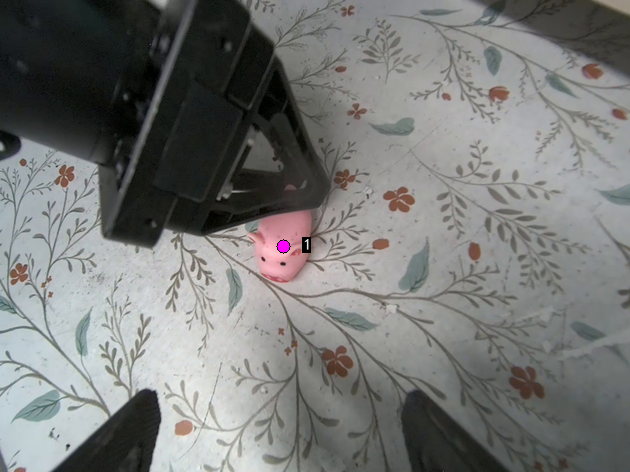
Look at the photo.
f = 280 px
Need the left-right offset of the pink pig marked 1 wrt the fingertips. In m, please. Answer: 0.003 m right, more or less.
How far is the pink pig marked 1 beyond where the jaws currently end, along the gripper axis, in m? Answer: About 0.073 m, forward only.
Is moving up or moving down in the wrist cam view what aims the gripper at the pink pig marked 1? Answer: Direction: up.
